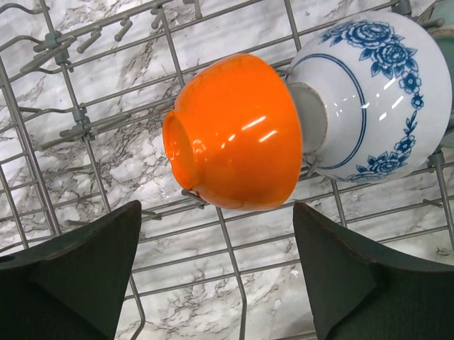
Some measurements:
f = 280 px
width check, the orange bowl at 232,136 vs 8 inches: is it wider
no

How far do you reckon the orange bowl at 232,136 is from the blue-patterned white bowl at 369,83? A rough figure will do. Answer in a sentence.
I get 3 inches.

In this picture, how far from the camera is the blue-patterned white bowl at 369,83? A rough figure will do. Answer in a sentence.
It's roughly 6 inches from the lens.

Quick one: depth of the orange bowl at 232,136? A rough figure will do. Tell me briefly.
About 6 inches from the camera.

